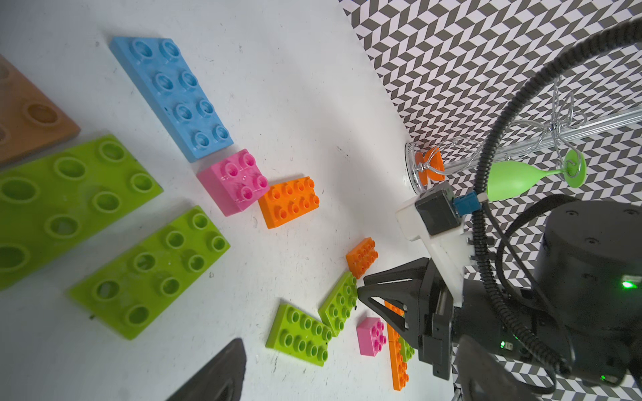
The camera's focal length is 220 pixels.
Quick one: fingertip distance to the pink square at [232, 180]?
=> About 11.5 cm.
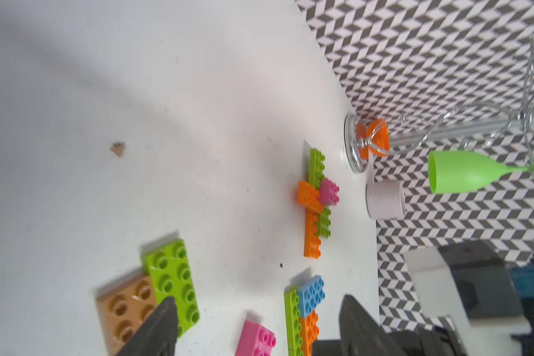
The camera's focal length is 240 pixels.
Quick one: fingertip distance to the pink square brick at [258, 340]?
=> About 19.0 cm.
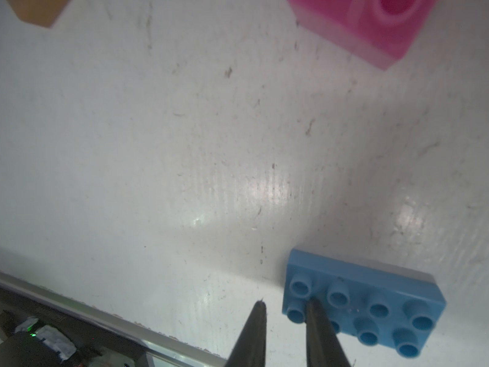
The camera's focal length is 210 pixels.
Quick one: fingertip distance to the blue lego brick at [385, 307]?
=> About 4.5 cm.
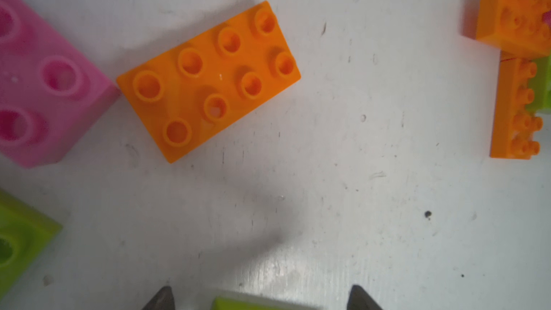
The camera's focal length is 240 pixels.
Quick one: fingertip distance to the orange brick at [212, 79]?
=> About 7.6 cm.
